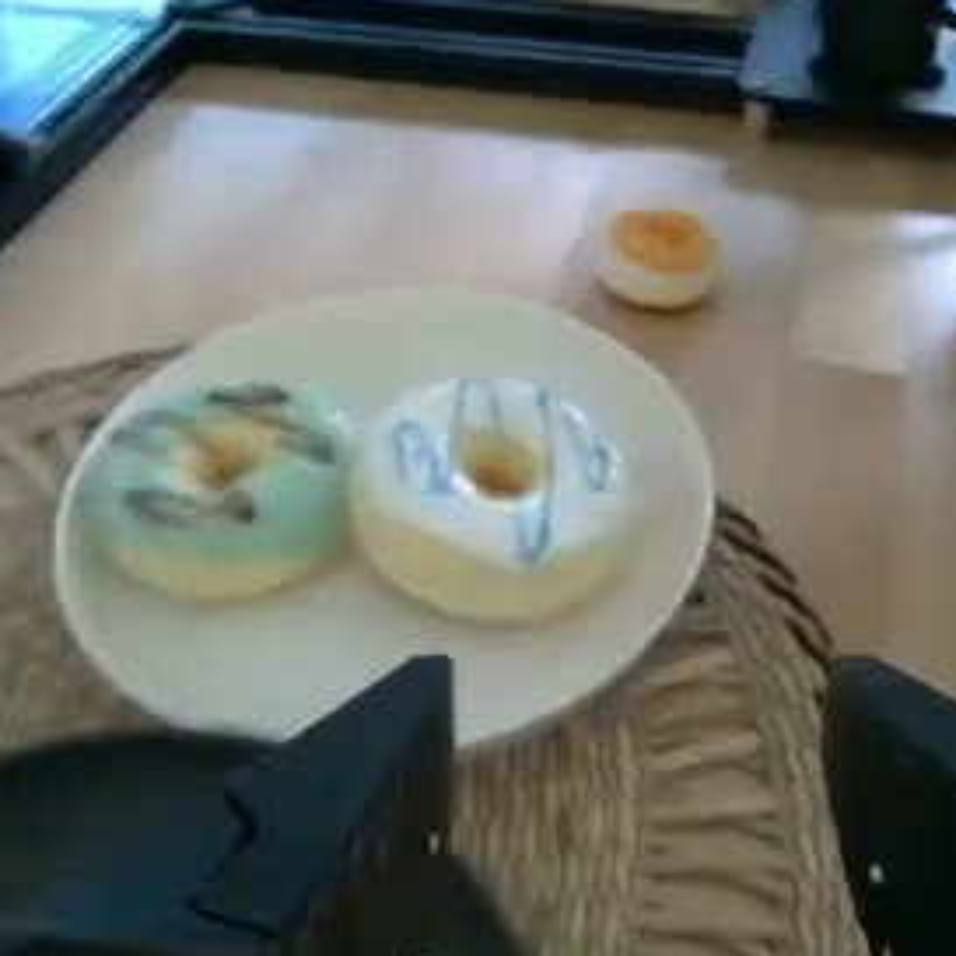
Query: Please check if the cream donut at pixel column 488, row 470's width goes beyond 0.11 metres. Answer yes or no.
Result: no
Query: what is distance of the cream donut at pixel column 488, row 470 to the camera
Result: roughly 0.33 metres
